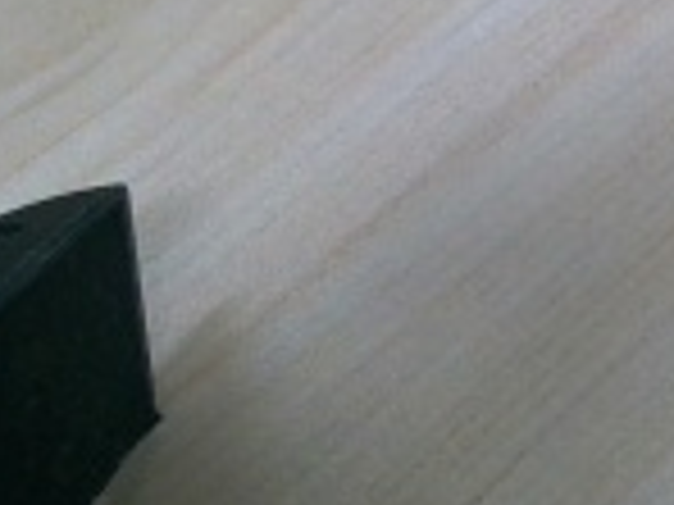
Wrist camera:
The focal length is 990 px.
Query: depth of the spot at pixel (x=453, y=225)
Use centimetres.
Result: 10.7
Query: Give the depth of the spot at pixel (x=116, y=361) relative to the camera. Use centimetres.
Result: 8.5
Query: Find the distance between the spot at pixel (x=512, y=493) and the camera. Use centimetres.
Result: 9.6
